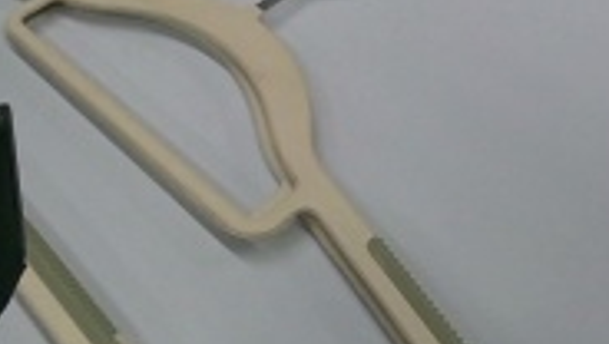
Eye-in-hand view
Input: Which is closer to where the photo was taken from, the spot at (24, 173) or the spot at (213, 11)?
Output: The spot at (24, 173).
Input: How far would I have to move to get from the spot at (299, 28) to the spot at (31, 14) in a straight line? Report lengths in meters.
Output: 0.116 m.
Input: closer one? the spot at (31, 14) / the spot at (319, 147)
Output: The spot at (319, 147).
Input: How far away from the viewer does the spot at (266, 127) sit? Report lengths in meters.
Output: 0.253 m.
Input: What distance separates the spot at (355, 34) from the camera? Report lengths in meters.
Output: 0.281 m.
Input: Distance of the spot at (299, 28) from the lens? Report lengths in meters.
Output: 0.286 m.
